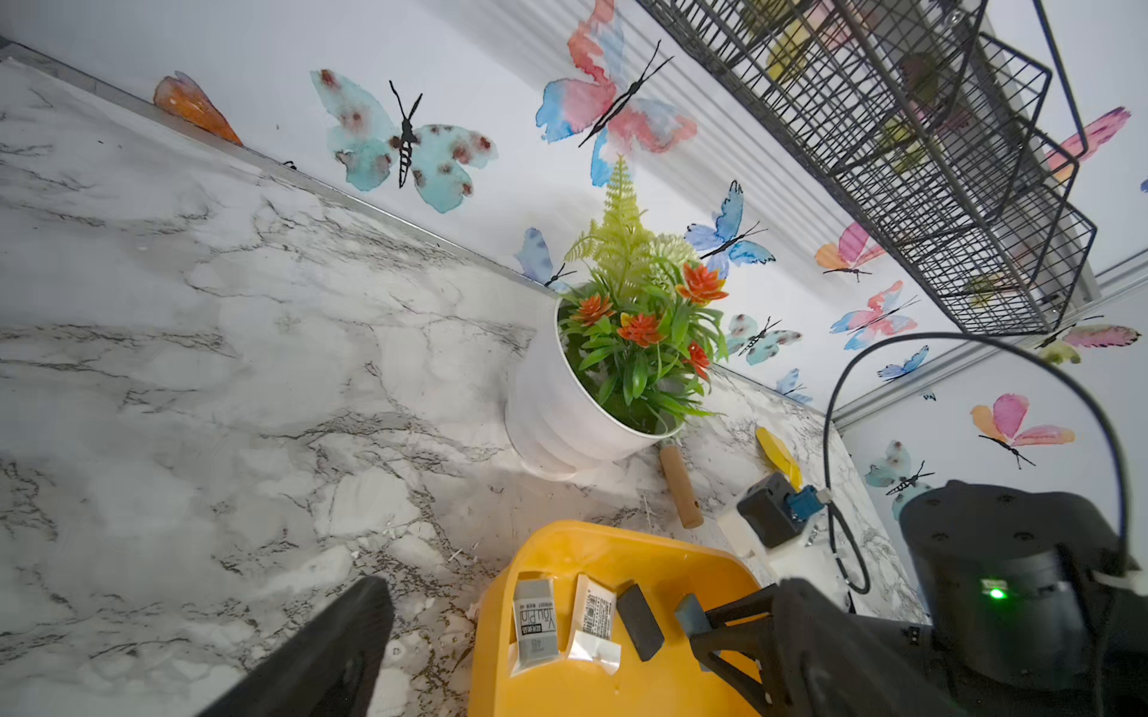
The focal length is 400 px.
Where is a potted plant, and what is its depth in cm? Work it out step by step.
Location: (607, 386)
Opposite edges: (555, 305), (706, 368)
Span in pixels = sqrt((706 - 555)^2 + (368 - 305)^2) = 164 px
Real span ≈ 11.5 cm
Distance = focal length * real span / span in pixels = 400 * 11.5 / 164 = 28.0 cm
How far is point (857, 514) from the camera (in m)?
0.673
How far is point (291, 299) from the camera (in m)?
0.299
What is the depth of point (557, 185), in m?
0.427
